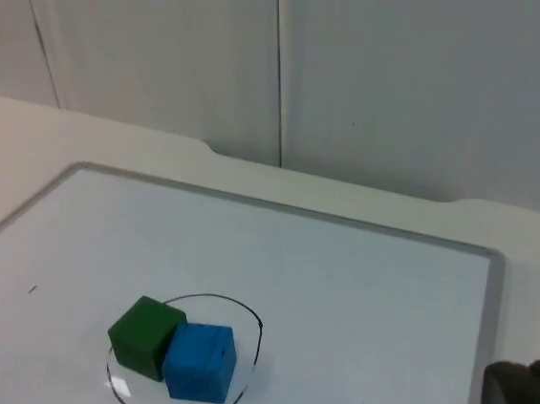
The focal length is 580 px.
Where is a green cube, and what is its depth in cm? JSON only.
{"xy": [142, 333], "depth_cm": 50.9}
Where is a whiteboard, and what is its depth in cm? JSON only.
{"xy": [378, 315], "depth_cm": 59.8}
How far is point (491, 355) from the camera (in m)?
0.560
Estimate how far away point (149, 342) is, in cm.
50.2
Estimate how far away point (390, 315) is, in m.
0.599
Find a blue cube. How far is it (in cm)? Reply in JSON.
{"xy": [200, 362], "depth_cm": 48.2}
